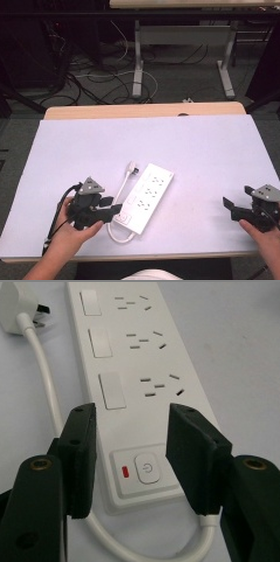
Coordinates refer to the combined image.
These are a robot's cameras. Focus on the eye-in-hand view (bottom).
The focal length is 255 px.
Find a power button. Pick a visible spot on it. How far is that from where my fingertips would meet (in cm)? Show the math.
Where the fingertips would meet: at (137, 427), depth ≈ 11.2 cm
Power button: at (148, 471), depth ≈ 14.9 cm
Forward = object depth - fingertip depth = 14.9 - 11.2 = 3.7 cm
Right of the fingertips ≈ 1.0 cm
Down from the fingertips ≈ 2.6 cm
Straight-line distance = sqrt(forward^2 + right^2 + down^2) = sqrt(3.7^2 + 1.0^2 + 2.6^2) = 4.6 cm
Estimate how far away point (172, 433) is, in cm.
10.6
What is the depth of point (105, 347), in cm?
19.0
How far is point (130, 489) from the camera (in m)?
0.144
